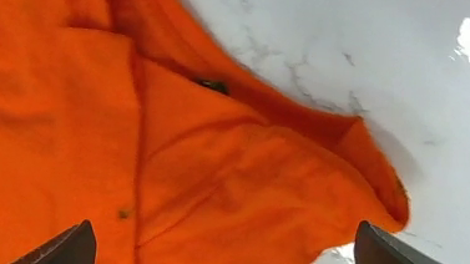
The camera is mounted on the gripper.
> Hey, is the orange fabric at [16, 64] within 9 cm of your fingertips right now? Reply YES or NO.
NO.
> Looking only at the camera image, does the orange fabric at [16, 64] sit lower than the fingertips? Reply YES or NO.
NO.
